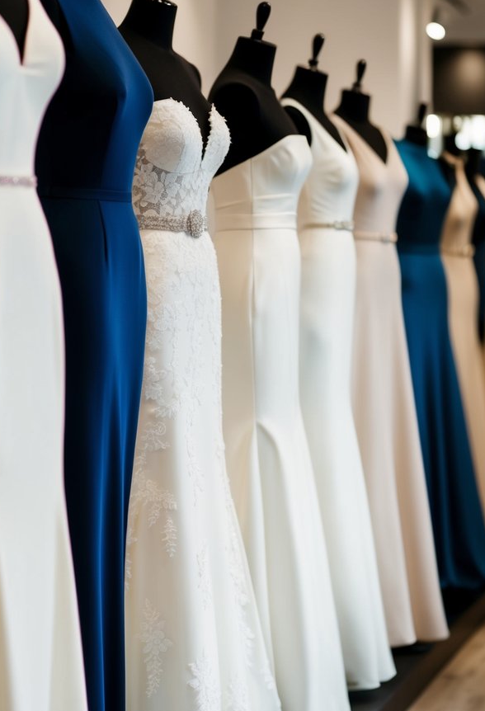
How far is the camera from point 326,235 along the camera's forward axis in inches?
154

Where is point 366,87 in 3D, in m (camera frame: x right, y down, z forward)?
(0.63, -1.36, 6.59)

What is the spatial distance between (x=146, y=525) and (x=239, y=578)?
1.30 ft

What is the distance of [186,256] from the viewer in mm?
2846

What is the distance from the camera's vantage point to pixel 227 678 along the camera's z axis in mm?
2933

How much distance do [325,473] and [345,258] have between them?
65 cm

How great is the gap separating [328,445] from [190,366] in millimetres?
1125

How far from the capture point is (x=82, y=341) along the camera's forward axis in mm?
2441

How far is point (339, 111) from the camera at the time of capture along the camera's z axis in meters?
4.51

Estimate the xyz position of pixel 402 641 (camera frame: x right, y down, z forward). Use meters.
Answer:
(0.54, 0.95, 4.41)

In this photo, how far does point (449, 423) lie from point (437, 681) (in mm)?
1062

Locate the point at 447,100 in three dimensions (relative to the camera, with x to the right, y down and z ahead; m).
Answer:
(1.49, -1.86, 9.46)

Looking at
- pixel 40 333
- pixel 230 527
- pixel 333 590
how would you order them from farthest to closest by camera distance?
pixel 333 590 > pixel 230 527 > pixel 40 333

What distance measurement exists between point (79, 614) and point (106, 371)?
0.45 metres

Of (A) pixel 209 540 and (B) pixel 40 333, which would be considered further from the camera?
(A) pixel 209 540

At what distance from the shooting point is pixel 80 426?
2.45 m

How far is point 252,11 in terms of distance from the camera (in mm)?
6551

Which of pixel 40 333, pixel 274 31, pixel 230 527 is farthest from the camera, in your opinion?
pixel 274 31

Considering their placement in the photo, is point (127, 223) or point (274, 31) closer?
point (127, 223)

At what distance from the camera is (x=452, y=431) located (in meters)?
5.34

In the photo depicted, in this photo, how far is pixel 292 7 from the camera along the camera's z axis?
6.55m

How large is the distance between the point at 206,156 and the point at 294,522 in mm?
1058
